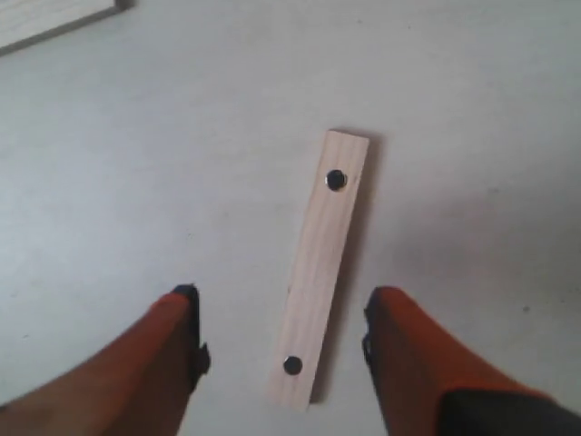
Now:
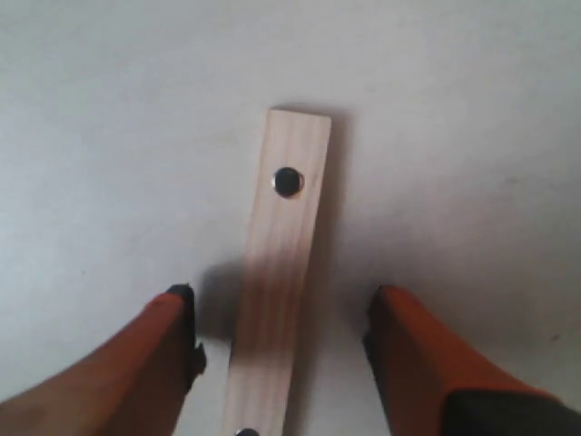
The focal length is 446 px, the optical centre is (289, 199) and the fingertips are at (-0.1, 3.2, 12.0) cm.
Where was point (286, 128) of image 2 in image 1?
[338, 143]
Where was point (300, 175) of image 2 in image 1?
[345, 176]
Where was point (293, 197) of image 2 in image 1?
[339, 190]
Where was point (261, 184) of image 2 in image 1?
[318, 180]
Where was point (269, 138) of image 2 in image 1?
[325, 149]
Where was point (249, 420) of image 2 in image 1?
[295, 349]
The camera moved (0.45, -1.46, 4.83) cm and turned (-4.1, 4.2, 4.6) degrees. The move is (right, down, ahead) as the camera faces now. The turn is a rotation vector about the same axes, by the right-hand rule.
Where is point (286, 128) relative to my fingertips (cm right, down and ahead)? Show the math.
Match in image 1: (338, 143)
Lens distortion: small
Without the rotation = (338, 143) rotated by (4.1, -4.2, -4.6) degrees = (300, 108)
Parallax in y = 108 − 128 = -20 px
Pixels from centre = 108 − 199 = -91 px
Depth = (focal length × move down − pixels from centre × move ahead) / parallax = (446 × (-1.46) − (-91) × 4.83) / (-20) = (-651.16 − (-439.53)) / (-20) = -211.63 / (-20) = 10.6 cm
Right of the camera = (x − centre x) × depth / focal length = (286 − 289) × 10.6 / 446 = -0.1 cm
Down from the camera = (y − centre y) × depth / focal length = (128 − 199) × 10.6 / 446 = -1.7 cm
From the fingertips = (right, down, depth) − fingertips = (-0.1, -1.7, 10.6) − (-0.1, 3.2, 12.0) = (0.0, -4.9, -1.4) cm
If I closed now, would that point be between the fingertips? no
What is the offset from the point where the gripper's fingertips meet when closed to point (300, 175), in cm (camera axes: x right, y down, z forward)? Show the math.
Match in image 1: (345, 176)
Lens distortion: small
Without the rotation = (345, 176) rotated by (4.1, -4.2, -4.6) degrees = (309, 141)
Parallax in y = 141 − 175 = -34 px
Pixels from centre = 141 − 199 = -58 px
Depth = (focal length × move down − pixels from centre × move ahead) / parallax = (446 × (-1.46) − (-58) × 4.83) / (-34) = (-651.16 − (-280.14)) / (-34) = -371.02 / (-34) = 10.9 cm
Right of the camera = (x − centre x) × depth / focal length = (300 − 289) × 10.9 / 446 = 0.3 cm
Down from the camera = (y − centre y) × depth / focal length = (175 − 199) × 10.9 / 446 = -0.6 cm
From the fingertips = (right, down, depth) − fingertips = (0.3, -0.6, 10.9) − (-0.1, 3.2, 12.0) = (0.4, -3.8, -1.1) cm
If I closed now, would that point be between the fingertips? no
